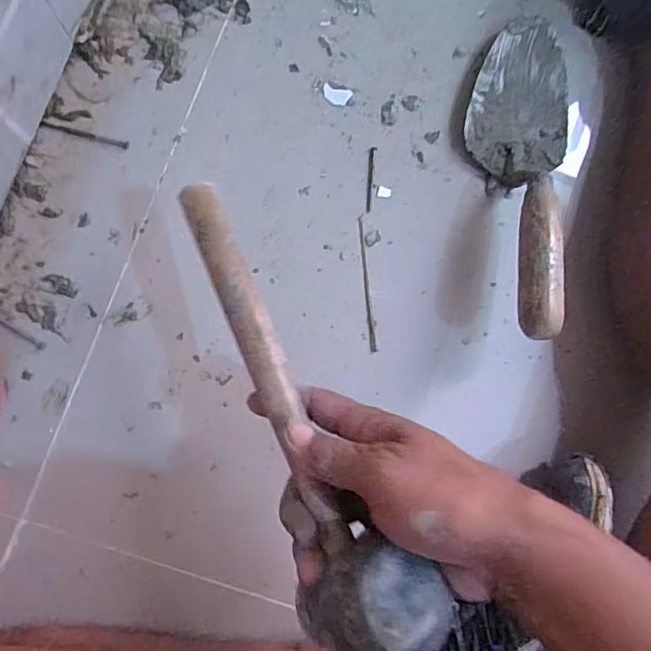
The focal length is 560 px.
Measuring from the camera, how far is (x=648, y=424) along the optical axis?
42.8 centimetres

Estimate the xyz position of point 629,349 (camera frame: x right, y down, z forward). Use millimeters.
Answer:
(243, 19, 444)

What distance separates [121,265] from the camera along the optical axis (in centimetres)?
43.0

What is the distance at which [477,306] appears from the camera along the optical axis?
46.1 cm

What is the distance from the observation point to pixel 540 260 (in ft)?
1.299

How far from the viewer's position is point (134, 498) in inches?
16.73

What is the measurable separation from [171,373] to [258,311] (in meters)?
0.131

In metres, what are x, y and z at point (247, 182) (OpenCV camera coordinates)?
(-0.063, -0.115, 0.446)

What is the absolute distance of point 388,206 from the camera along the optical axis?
17.96 inches

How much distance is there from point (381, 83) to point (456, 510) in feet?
1.145

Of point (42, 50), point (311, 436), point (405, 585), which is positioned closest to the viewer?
point (405, 585)

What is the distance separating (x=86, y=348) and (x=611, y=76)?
0.486 m

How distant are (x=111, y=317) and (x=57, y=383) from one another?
63 millimetres

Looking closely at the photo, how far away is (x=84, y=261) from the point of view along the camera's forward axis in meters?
0.428

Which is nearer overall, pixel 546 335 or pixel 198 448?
pixel 546 335

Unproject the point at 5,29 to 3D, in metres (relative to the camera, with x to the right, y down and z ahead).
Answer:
(-0.198, -0.183, 0.343)

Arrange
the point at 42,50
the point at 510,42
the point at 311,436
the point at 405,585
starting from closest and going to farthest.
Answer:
the point at 405,585
the point at 311,436
the point at 42,50
the point at 510,42

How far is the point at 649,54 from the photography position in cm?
45.7

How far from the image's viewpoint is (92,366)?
42.5cm

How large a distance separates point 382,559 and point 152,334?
0.248 metres

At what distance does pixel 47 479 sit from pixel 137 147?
263 mm

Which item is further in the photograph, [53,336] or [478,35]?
[478,35]

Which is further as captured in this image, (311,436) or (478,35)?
(478,35)
